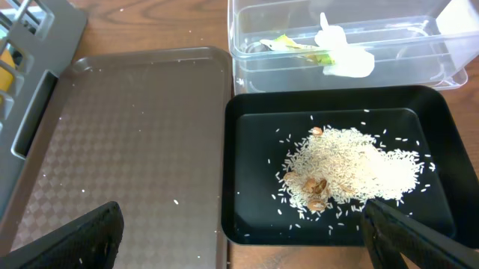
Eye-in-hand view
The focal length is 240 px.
remaining TCP advance to the black tray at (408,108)? around 9.8 in
left or right of the gripper, the black tray? right
